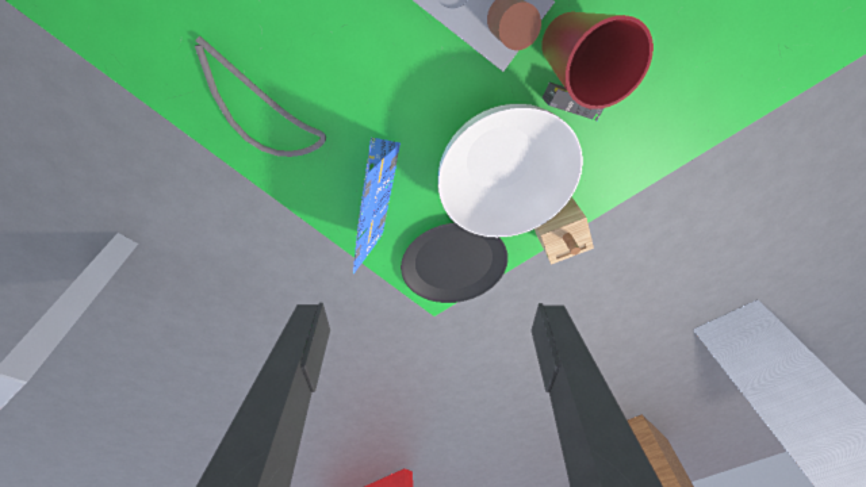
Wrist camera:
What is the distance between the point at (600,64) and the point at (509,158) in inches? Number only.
6
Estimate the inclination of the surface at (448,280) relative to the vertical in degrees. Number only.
90
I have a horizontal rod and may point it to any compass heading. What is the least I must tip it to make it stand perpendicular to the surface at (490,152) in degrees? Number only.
90
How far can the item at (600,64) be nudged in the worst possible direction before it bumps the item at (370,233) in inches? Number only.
7
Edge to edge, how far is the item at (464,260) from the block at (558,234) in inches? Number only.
2
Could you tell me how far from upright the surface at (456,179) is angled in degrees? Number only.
55
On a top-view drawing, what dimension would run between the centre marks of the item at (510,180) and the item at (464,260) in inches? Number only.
7
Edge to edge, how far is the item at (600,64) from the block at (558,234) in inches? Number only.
6
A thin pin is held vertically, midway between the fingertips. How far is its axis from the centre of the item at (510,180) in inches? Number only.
7
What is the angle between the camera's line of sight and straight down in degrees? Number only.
39
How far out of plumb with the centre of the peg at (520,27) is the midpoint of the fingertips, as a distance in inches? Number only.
4
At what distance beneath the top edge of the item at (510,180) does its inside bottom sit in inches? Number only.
2
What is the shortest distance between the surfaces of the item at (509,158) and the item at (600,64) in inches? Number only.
1
